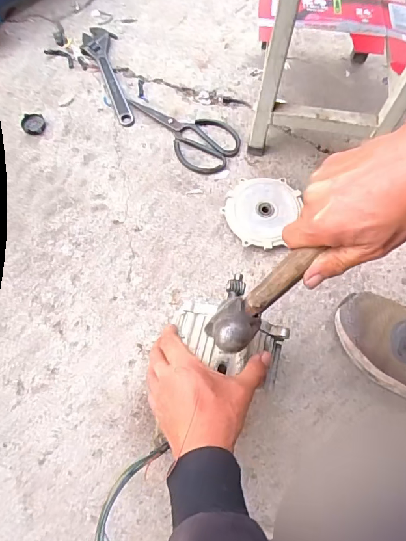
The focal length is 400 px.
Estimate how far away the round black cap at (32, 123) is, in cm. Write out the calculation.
Edge pixels: (20, 124), (46, 124)
Real span ≈ 4.4 cm
Apparent span = 46 − 20 = 26 px
Distance from the camera = focal length × real span ÷ apparent span = 400 × 4.4 ÷ 26 = 67.7 cm
